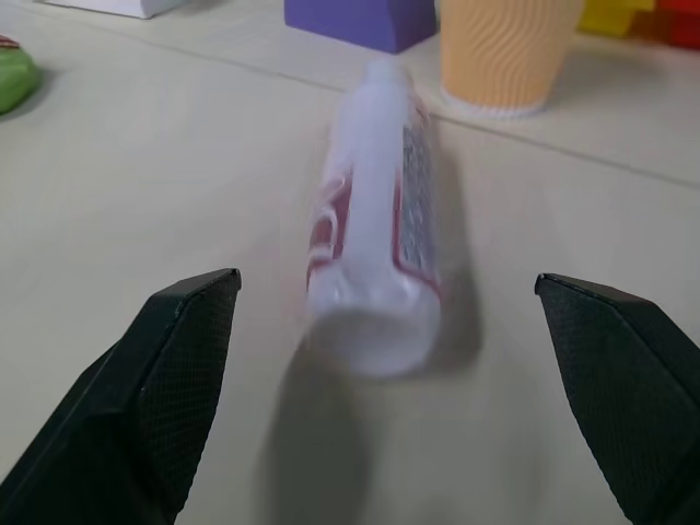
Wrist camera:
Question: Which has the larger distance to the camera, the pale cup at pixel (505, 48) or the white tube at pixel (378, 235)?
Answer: pale cup

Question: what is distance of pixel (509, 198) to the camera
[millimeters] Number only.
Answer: 170

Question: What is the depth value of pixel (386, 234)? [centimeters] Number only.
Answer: 11.1

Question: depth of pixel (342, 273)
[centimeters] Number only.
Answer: 10.5

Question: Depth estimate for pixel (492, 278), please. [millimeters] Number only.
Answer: 140

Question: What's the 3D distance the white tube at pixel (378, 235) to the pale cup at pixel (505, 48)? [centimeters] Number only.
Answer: 14.8

